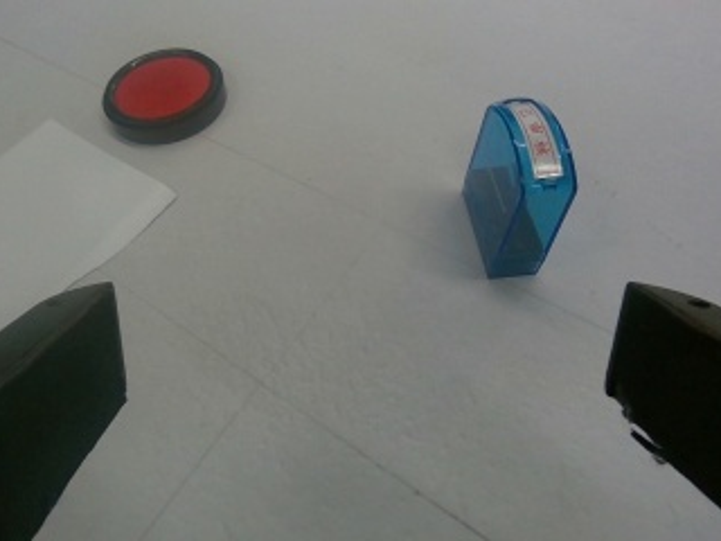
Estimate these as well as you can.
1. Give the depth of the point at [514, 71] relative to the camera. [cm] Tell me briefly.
In camera coordinates, the point at [514, 71] has a depth of 28.3 cm.
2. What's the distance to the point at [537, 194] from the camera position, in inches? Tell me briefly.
The depth of the point at [537, 194] is 6.7 in.
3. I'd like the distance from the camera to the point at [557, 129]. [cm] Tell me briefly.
The point at [557, 129] has a depth from the camera of 17.6 cm.
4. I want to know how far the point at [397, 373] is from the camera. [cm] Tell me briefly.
The distance from the camera to the point at [397, 373] is 19.1 cm.
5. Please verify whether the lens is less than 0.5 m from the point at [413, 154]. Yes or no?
yes
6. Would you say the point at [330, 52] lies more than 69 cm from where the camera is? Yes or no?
no
